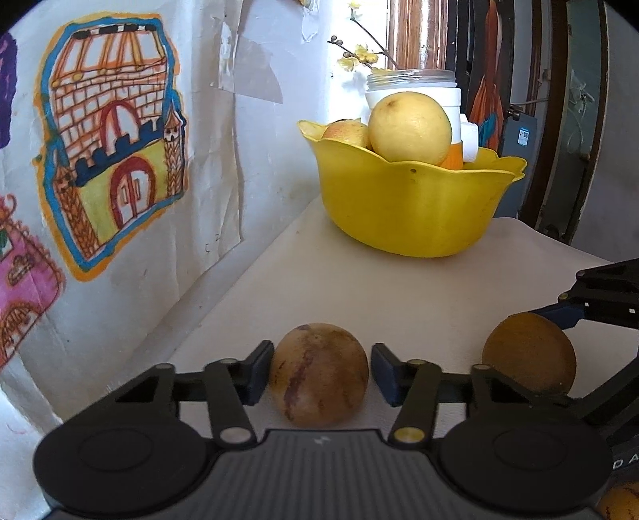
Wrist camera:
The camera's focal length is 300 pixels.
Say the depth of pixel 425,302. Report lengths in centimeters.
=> 20.7 cm.
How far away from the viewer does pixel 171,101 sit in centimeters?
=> 10.8 cm.
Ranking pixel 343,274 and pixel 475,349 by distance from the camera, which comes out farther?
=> Pixel 343,274.
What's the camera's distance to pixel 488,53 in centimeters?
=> 54.0 cm.
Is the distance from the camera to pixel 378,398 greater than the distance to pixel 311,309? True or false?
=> False.
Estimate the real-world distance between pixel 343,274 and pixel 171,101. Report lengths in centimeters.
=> 16.9 cm.
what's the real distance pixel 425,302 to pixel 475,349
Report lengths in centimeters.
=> 5.3 cm.
